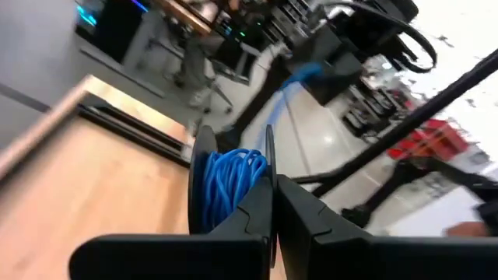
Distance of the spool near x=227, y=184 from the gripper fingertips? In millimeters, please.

22

